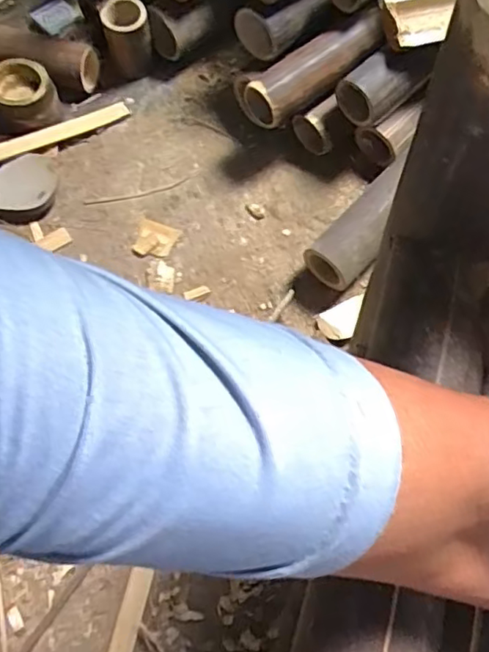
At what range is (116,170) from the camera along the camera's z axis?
739 millimetres

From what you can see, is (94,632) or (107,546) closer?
(107,546)

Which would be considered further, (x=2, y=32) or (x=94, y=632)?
(x=2, y=32)

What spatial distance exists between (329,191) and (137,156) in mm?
250

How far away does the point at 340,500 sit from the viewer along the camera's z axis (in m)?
0.178

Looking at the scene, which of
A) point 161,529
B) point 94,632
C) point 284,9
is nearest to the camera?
point 161,529

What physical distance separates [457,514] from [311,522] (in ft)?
0.186

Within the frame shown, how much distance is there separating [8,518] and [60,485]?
0.049ft

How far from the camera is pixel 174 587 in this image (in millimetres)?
586

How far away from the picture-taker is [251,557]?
0.182 metres

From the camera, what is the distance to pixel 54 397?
154 mm

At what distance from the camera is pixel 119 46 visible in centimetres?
74.3

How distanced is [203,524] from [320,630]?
13.5 centimetres

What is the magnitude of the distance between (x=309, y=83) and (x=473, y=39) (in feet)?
1.611

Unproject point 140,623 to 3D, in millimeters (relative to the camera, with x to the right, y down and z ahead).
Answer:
(-93, 271, 569)

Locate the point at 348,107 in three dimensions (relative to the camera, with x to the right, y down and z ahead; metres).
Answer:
(0.128, -0.268, 0.685)

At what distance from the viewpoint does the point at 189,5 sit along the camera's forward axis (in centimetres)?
72.7

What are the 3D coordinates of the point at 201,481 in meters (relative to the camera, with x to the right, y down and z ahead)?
(-0.011, 0.043, 0.168)

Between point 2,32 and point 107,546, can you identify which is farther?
point 2,32

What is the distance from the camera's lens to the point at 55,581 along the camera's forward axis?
1.951 ft

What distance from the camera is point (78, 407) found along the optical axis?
157mm

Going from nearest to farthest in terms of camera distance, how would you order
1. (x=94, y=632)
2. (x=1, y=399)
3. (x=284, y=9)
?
1. (x=1, y=399)
2. (x=94, y=632)
3. (x=284, y=9)

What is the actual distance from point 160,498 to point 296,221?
593 millimetres
